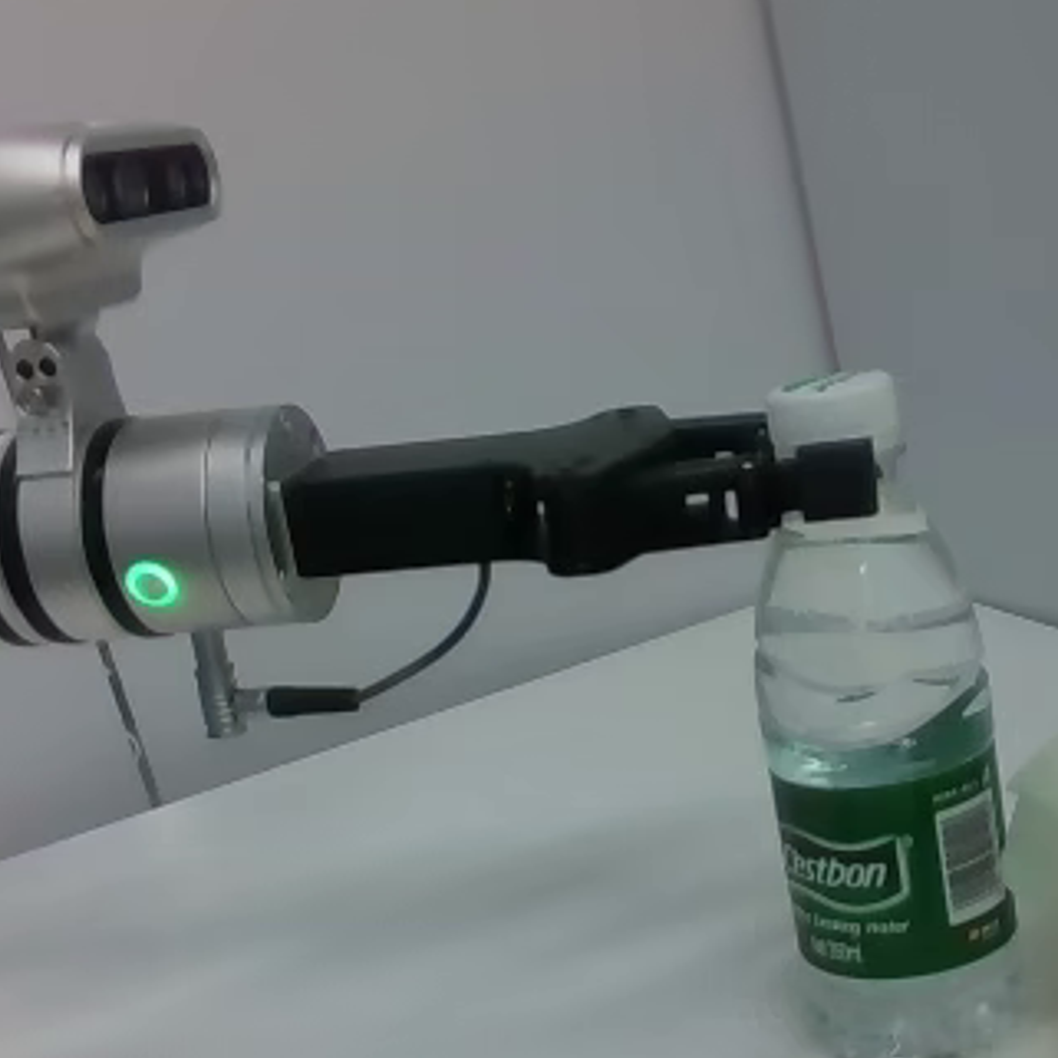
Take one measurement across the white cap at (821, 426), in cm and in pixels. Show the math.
Physical size ≈ 3.0 cm
Edges: (772, 431), (896, 420)
Size in pixels = √((896 - 772)² + (431 - 420)²) = 124 px
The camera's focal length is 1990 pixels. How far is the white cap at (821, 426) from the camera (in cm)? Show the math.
Depth = focal length · physical size / size in pixels = 1990 · 3.0 / 124 = 48.1 cm
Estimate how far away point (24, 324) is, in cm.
49.1
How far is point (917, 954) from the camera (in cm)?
52.2
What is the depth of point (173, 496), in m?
0.51
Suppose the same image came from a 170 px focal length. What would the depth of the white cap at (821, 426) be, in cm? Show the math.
Depth = focal length · physical size / size in pixels = 170 · 3.0 / 124 = 4.1 cm
